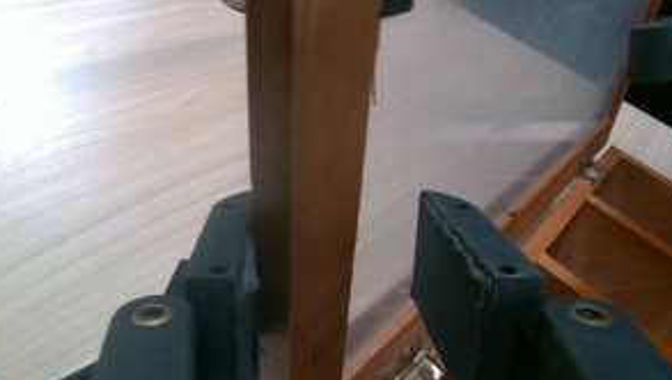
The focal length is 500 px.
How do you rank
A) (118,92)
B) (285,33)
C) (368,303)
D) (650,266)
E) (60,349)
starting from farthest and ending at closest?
1. (118,92)
2. (650,266)
3. (60,349)
4. (368,303)
5. (285,33)

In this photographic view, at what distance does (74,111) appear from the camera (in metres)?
0.247

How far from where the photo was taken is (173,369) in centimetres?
5.5

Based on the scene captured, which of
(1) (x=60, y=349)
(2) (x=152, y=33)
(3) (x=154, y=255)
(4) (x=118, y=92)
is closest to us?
(1) (x=60, y=349)

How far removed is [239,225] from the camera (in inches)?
3.27

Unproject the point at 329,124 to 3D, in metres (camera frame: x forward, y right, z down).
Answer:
(0.062, -0.001, -0.008)

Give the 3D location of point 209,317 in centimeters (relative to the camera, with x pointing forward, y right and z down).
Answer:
(6.9, -1.8, 1.8)

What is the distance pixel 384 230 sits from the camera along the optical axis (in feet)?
0.341

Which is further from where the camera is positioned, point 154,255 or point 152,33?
point 152,33

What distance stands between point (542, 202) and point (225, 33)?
249 millimetres

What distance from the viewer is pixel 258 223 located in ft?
0.226

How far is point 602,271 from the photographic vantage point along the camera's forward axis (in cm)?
23.7

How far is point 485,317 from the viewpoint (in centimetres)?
7.3

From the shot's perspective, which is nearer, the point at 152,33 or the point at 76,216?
the point at 76,216

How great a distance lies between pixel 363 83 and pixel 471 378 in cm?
4.5

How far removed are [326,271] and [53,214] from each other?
169 mm

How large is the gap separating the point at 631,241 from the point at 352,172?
0.687 ft

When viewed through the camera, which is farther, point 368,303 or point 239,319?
point 368,303

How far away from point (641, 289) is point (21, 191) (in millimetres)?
273

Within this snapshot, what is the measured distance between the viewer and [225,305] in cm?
6.8

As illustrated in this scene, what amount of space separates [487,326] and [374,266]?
35 millimetres

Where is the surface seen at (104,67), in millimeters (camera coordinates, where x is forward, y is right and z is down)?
(282, -136, -72)

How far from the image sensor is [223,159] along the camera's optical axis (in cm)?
25.6
